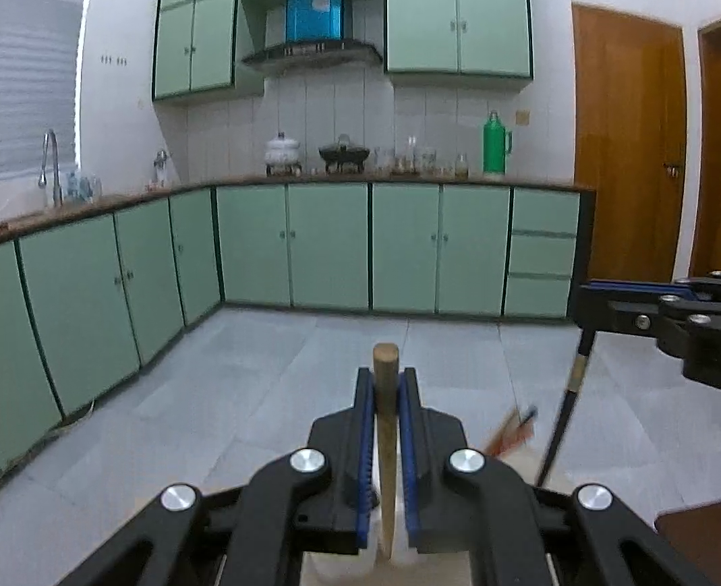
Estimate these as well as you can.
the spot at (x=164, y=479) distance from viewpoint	110 cm.
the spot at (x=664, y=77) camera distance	197 cm.
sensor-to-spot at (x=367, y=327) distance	223 cm.
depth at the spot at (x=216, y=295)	246 cm.
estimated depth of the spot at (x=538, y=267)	206 cm.
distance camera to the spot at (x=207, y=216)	229 cm.
